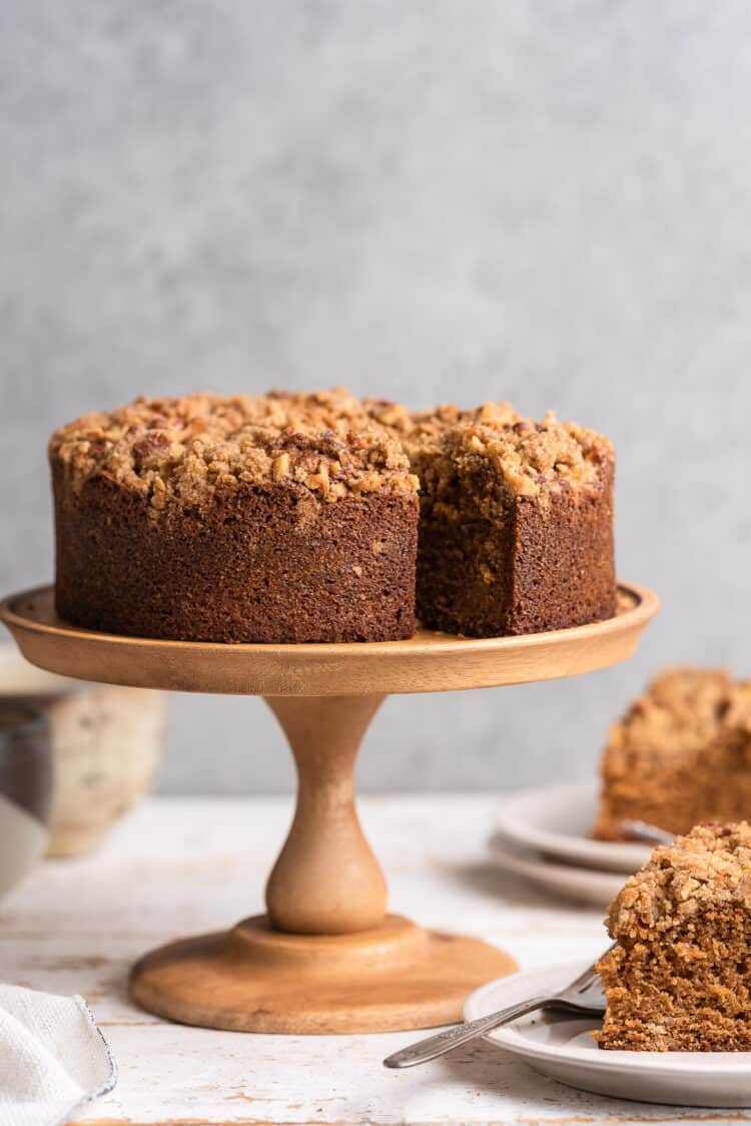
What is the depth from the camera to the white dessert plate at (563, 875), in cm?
134.4
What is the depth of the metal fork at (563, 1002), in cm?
112.9
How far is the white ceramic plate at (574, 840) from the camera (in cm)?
140.7
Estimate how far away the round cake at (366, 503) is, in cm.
117.7
